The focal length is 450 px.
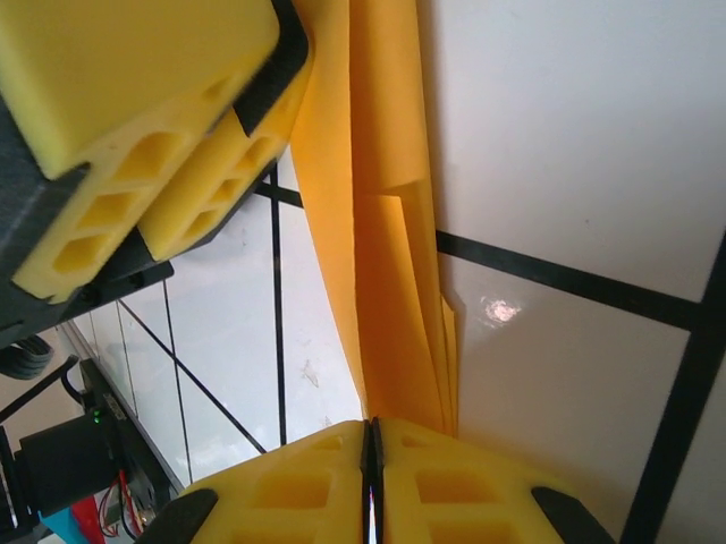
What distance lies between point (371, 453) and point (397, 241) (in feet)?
0.127

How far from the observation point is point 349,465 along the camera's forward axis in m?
0.070

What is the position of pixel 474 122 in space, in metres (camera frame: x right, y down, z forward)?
(0.018, -0.025, 0.074)

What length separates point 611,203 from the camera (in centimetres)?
6.1

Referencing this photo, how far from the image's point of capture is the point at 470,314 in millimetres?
83

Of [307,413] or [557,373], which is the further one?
[307,413]

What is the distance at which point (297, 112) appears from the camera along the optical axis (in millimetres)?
97

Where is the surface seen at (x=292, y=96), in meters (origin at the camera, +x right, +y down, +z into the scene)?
(-0.014, -0.036, 0.090)

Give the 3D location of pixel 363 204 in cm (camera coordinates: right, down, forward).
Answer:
(0.0, -1.4, 9.0)

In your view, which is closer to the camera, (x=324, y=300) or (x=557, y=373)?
(x=557, y=373)

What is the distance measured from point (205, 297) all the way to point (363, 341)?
0.330ft

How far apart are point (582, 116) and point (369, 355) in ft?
0.199

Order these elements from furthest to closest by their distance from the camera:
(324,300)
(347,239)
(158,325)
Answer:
(158,325)
(324,300)
(347,239)

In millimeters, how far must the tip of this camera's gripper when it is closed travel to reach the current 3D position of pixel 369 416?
8

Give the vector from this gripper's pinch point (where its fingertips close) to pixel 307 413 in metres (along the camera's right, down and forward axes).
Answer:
(-0.019, 0.007, 0.044)

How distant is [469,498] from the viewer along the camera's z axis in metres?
0.070

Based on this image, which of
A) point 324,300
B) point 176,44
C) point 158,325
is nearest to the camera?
point 176,44

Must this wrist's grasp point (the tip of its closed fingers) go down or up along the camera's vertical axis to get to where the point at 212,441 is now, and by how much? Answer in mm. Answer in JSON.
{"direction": "down", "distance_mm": 44}

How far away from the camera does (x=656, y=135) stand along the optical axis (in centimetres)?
5.5

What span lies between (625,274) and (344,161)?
53 mm

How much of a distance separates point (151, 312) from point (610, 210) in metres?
0.235

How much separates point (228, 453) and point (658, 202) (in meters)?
0.194

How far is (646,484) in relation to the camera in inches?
2.59

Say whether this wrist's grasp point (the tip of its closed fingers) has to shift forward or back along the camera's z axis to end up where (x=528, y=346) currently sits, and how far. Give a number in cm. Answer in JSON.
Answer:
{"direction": "back", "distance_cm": 1.8}

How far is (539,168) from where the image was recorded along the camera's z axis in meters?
0.067

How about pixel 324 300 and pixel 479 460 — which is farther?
pixel 324 300

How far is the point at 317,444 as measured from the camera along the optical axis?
0.254ft
